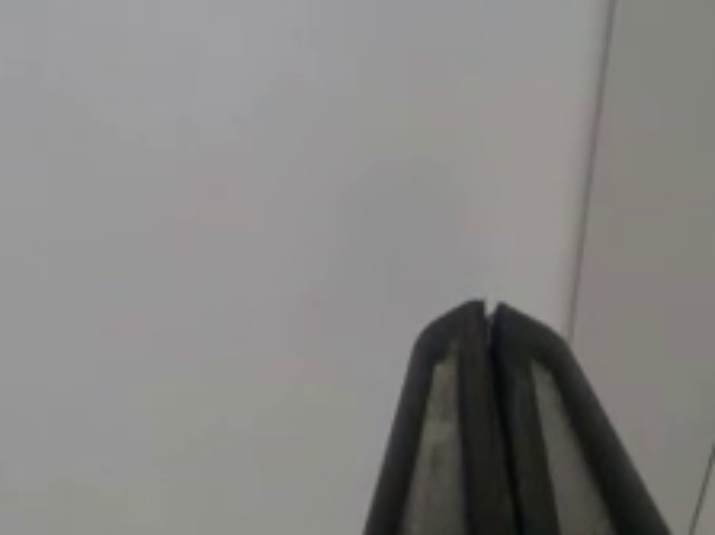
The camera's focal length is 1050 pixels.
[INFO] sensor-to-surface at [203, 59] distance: 78.6 centimeters
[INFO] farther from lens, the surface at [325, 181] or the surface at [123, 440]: The surface at [123, 440]
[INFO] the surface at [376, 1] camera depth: 77.2 centimeters
